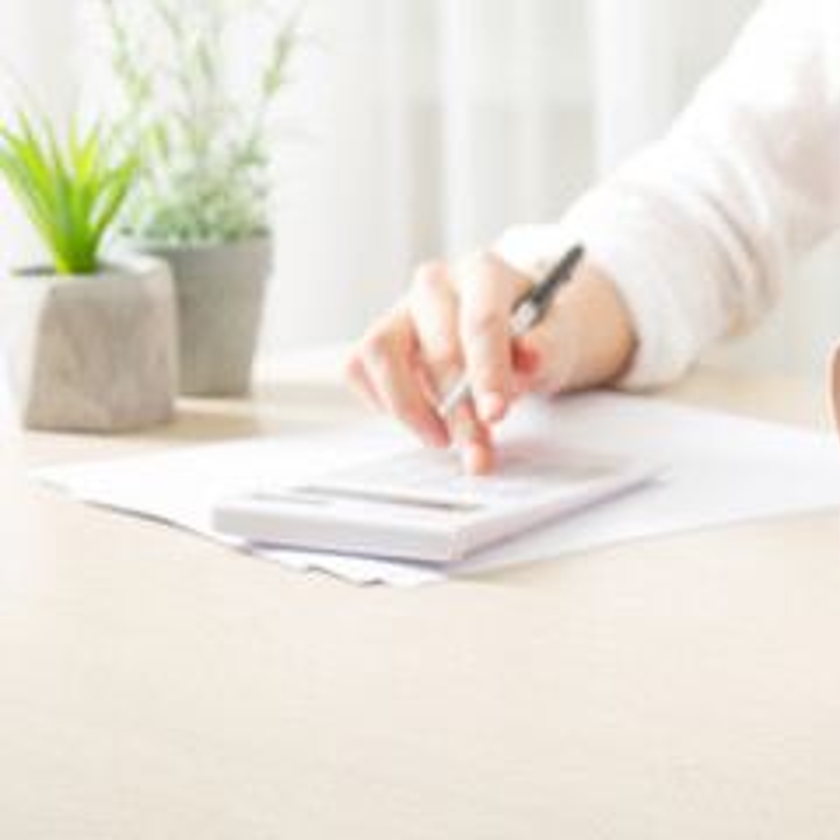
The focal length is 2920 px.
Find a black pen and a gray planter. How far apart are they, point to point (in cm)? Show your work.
Black pen: at (523, 316), depth ≈ 152.0 cm
Gray planter: at (215, 309), depth ≈ 155.7 cm
Difference across the image ≈ 16.8 cm
Depth difference = 155.7 − 152.0 = 3.7 cm
Total distance = √(difference across the image² + depth difference²) = √(16.8² + 3.7²) = 17.2 cm
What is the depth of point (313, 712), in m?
1.093
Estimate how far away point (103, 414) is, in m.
1.477
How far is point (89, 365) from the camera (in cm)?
146.4
